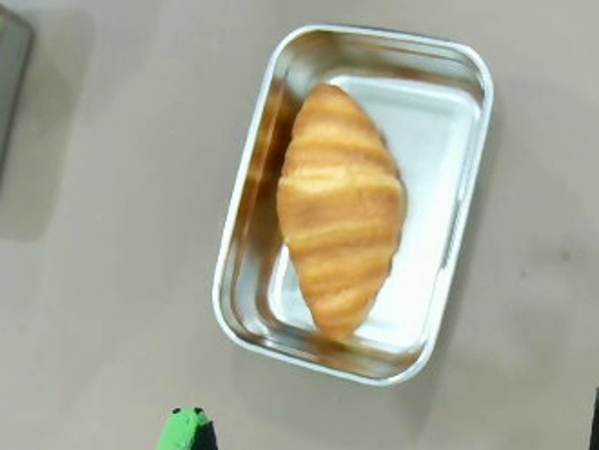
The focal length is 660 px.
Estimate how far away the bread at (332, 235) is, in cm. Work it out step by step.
Real size ≈ 12.2 cm
Edge pixels: (312, 319), (364, 111)
Size in the image = sqrt((364 - 312)^2 + (319 - 111)^2) = 214 px
Distance from the camera = focal length * real size / size in the image = 660 * 12.2 / 214 = 37.6 cm
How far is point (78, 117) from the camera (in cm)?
45.0
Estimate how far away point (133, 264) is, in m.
0.432
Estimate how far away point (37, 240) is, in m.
0.455
